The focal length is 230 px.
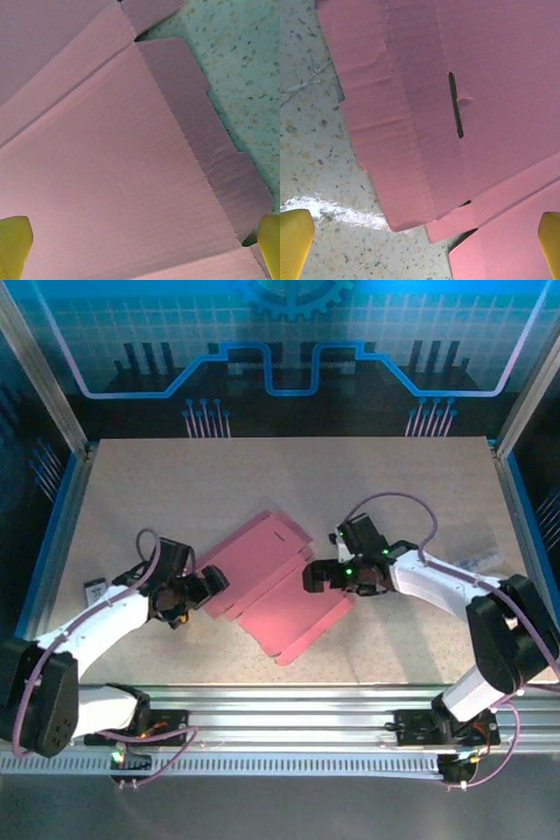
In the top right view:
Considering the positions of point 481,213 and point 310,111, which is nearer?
point 310,111

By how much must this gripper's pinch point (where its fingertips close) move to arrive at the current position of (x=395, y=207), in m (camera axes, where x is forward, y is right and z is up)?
(0.045, -0.017, -0.007)

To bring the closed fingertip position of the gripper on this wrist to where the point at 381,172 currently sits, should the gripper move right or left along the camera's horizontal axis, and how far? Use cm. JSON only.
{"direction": "left", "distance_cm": 2.4}

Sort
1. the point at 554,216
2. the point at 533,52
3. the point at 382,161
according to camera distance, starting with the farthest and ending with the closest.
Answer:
the point at 533,52
the point at 382,161
the point at 554,216

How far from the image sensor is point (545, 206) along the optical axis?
0.674 ft

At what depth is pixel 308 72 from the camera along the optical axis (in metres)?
0.101

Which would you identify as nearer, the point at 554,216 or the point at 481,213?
the point at 554,216

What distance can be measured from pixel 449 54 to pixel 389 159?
68 mm

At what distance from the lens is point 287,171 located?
108mm

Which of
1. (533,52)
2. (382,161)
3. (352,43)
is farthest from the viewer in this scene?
(533,52)

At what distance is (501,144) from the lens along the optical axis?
16.3 cm

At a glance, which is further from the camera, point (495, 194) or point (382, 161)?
point (495, 194)

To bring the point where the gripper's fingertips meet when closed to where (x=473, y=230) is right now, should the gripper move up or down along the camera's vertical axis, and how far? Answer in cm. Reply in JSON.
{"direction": "down", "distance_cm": 3.5}

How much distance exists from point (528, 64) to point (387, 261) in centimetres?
16.2

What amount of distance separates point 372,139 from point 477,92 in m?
0.071

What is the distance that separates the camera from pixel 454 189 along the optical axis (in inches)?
6.07

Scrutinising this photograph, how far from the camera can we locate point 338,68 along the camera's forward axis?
10.6cm

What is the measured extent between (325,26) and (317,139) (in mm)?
51

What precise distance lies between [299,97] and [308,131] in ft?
0.052

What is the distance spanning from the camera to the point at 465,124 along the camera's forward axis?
144 millimetres

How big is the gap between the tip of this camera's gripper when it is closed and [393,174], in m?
0.045

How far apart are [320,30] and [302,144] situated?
0.171 feet

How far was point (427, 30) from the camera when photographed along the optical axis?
119 mm

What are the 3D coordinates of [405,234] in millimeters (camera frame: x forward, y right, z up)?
(147, -9, -61)

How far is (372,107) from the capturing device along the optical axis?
11.7 centimetres

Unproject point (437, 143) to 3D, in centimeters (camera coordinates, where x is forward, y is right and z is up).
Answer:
(13.9, 1.1, -0.2)

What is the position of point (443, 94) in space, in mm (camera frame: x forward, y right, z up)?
(132, 14, 26)
